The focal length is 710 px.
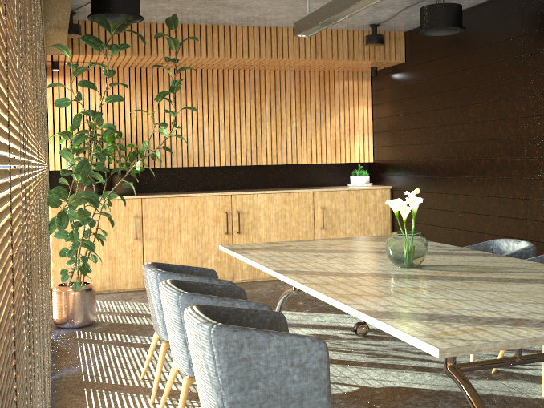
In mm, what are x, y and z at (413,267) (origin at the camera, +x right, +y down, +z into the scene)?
(983, 438, 4946)

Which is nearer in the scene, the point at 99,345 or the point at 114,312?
the point at 99,345

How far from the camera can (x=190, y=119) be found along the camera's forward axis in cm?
1032

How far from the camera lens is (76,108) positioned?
9855mm

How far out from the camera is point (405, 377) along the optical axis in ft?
18.2

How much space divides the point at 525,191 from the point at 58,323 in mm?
5132

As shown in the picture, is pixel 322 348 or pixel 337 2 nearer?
pixel 322 348

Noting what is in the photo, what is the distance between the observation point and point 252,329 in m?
3.44

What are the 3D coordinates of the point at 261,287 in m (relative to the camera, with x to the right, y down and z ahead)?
(-0.13, 1.12, 9.63)

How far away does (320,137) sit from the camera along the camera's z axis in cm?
1093

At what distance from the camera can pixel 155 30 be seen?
29.5 feet

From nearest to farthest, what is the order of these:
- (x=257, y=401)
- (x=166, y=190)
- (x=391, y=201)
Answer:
(x=257, y=401), (x=391, y=201), (x=166, y=190)

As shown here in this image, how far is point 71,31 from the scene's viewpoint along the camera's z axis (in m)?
8.18

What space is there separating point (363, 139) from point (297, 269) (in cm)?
647

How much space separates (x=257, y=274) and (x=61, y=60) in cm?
392

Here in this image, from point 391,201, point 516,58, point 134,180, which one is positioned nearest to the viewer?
point 391,201

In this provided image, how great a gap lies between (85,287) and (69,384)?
2000 millimetres

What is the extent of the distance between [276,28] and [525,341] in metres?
7.23

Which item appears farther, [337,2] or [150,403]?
[337,2]

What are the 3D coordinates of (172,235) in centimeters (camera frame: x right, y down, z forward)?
(-136, 42, 972)

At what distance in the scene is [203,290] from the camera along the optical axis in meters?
4.85

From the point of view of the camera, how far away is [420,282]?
14.3 ft

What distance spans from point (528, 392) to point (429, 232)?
463 centimetres
